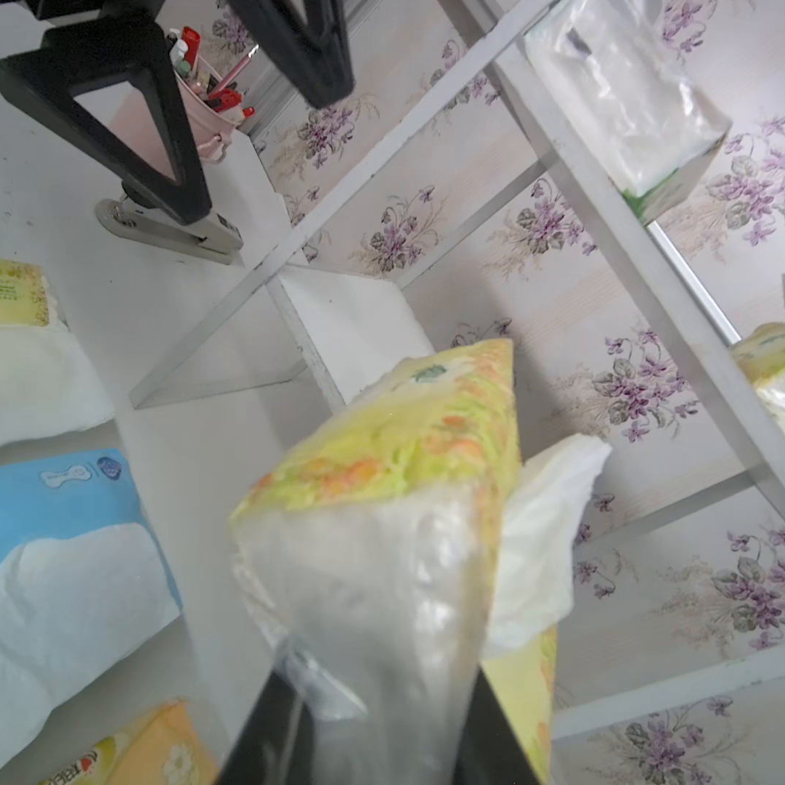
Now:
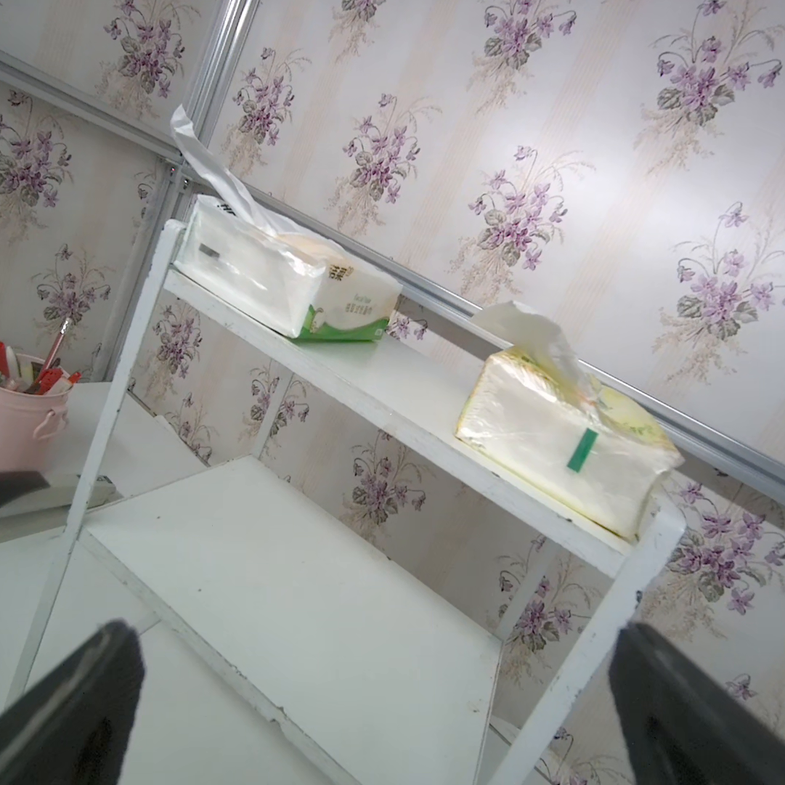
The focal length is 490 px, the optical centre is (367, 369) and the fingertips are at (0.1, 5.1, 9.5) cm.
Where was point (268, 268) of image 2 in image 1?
[649, 99]
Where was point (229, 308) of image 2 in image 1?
[568, 123]
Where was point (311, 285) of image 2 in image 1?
[694, 146]
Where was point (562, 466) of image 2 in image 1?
out of view
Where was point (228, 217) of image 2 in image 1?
[626, 12]
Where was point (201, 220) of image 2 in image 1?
out of view
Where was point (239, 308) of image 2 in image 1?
[580, 129]
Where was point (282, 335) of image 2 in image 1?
[616, 186]
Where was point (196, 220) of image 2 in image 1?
out of view
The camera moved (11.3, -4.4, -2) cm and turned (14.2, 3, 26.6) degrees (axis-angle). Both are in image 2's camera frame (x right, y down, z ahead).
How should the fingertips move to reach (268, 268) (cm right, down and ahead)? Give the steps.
In image 1: (649, 99)
Lens distortion: small
Without the rotation = (649, 99) rotated by (-14.2, -3, -26.6) degrees = (483, 165)
Shift in x = 483 - 268 = 215 px
Pixels from centre = 483 - 367 = 116 px
Depth = (focal length * move right - pixels from centre * move ahead) / shift = (490 * 11.3 - 116 * (-2)) / 215 = (5537 - (-232)) / 215 = 5769 / 215 = 26.8 cm
Right of the camera: about -5.4 cm
Down from the camera: about -5.2 cm
From the fingertips = (right, down, depth) - fingertips = (-5.4, -5.2, 26.8) - (0.1, 5.1, 9.5) = (-5.5, -10.3, 17.3) cm
Between the fingers? no
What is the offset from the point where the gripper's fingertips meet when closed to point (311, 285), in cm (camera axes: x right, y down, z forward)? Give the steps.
In image 1: (694, 146)
Lens distortion: small
Without the rotation = (694, 146) rotated by (-14.2, -3, -26.6) degrees = (538, 182)
Shift in x = 538 - 311 = 227 px
Pixels from centre = 538 - 367 = 171 px
Depth = (focal length * move right - pixels from centre * move ahead) / shift = (490 * 11.3 - 171 * (-2)) / 227 = (5537 - (-342)) / 227 = 5879 / 227 = 25.9 cm
Right of the camera: about -2.9 cm
Down from the camera: about -4.1 cm
From the fingertips = (right, down, depth) - fingertips = (-2.9, -4.1, 25.9) - (0.1, 5.1, 9.5) = (-3.0, -9.2, 16.4) cm
Between the fingers? no
